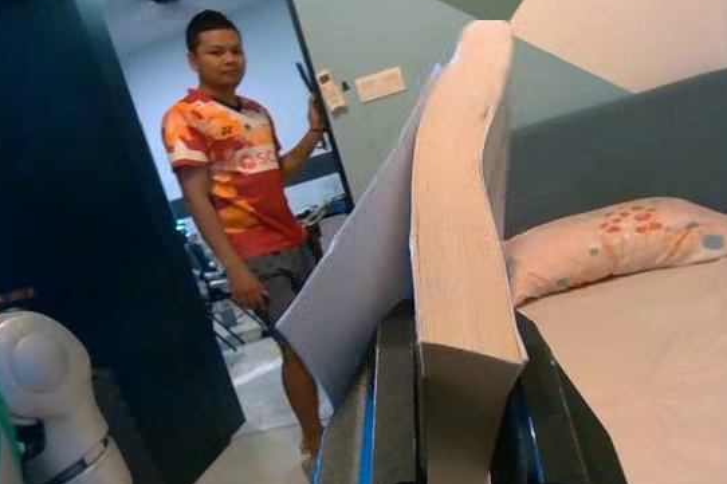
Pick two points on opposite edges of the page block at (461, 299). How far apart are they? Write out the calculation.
True span ~ 1.4 cm
Endpoints: (414, 300), (510, 298)
Span in pixels = sqrt((510 - 414)**2 + (300 - 298)**2) = 96 px
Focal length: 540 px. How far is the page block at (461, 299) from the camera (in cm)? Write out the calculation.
Distance from the camera = focal length * true span / span in pixels = 540 * 1.4 / 96 = 7.9 cm
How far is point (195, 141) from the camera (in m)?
1.656
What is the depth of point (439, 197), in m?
0.091
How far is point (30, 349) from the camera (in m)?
0.340
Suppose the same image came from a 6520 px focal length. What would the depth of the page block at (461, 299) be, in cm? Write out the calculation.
Distance from the camera = focal length * true span / span in pixels = 6520 * 1.4 / 96 = 95.1 cm
